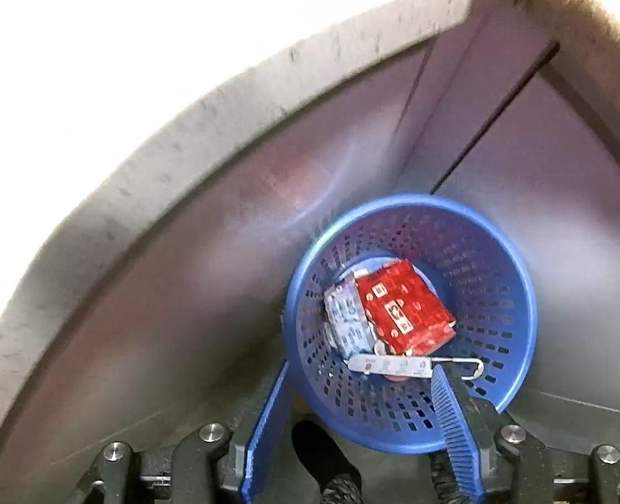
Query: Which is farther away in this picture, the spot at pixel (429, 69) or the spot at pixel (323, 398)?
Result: spot at pixel (323, 398)
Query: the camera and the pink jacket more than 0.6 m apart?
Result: not in this picture
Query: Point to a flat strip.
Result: (391, 367)
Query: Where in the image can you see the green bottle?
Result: no green bottle in this image
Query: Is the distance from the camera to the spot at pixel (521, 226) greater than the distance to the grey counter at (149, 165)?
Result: yes
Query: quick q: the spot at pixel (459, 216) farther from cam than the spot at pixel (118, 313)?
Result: yes
